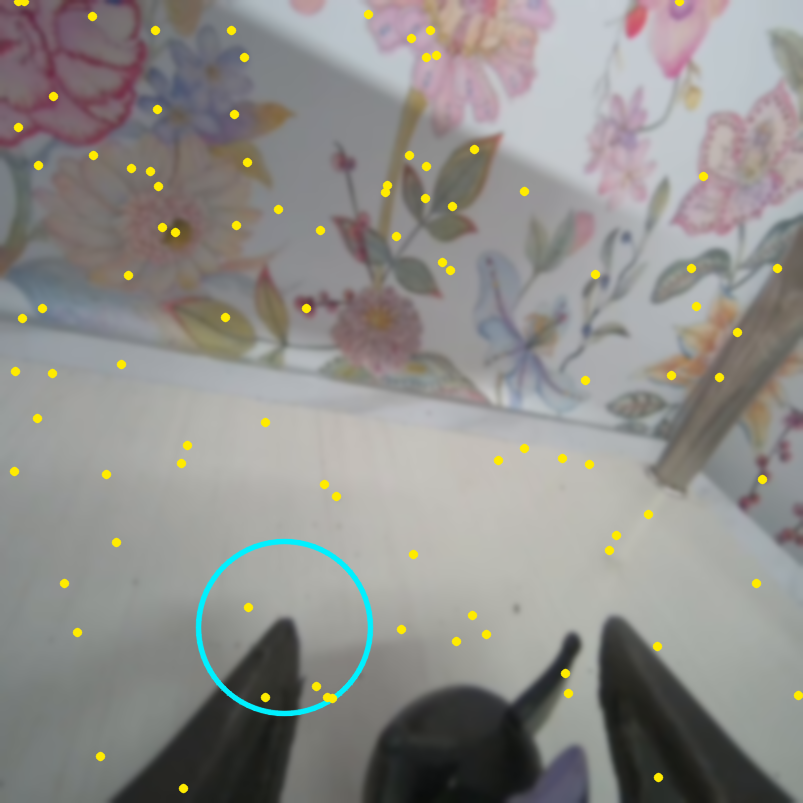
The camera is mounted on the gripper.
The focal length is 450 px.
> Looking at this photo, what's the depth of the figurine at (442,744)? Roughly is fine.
Approximately 3 inches
